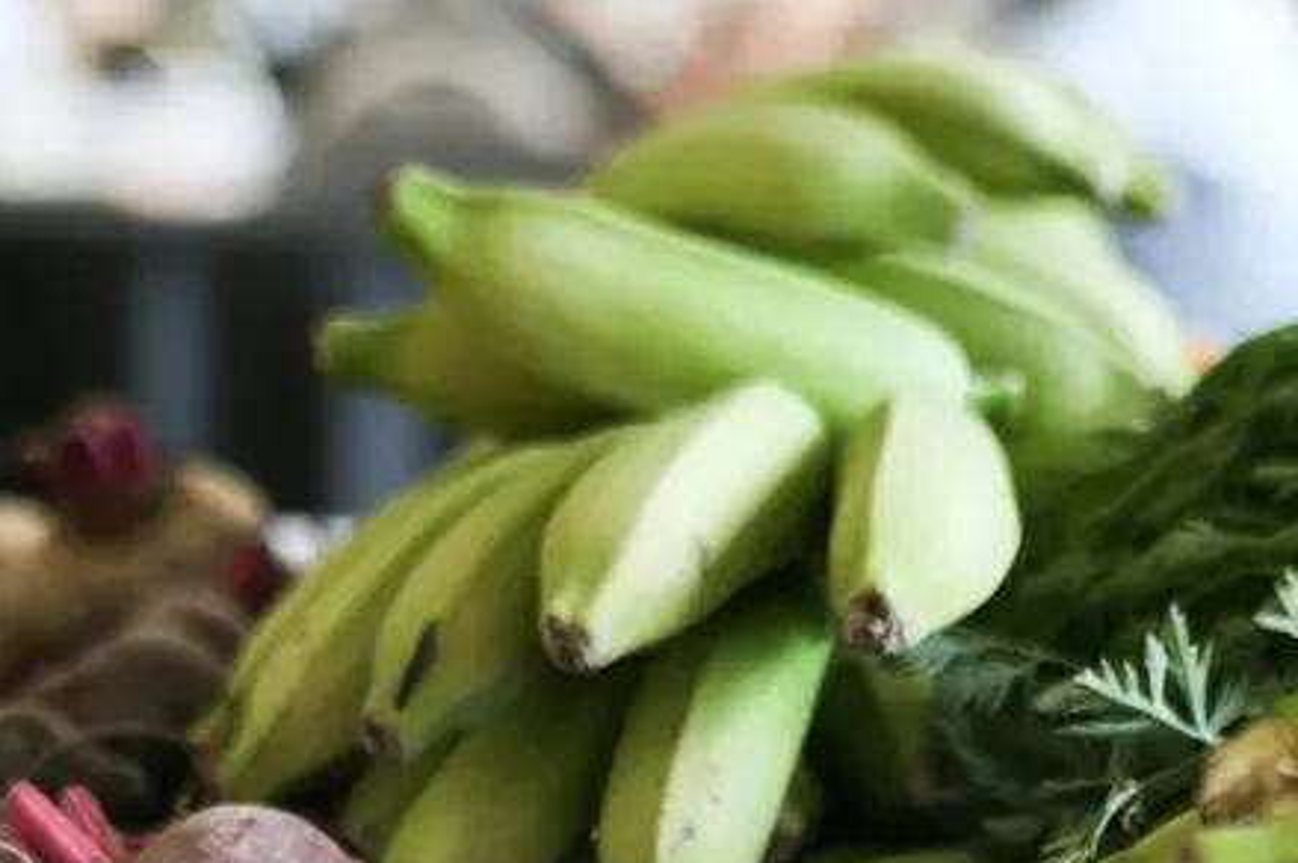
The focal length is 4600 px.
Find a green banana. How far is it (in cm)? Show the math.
Location: (660, 302)
Edges: (388, 220), (968, 391)
Size in the image = √((968 - 388)² + (391 - 220)²) = 605 px
Actual size ≈ 17.7 cm
Depth = focal length · actual size / size in the image = 4600 · 17.7 / 605 = 134.6 cm
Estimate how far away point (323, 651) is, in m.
1.312
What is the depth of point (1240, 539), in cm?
122.2
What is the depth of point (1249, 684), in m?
1.167
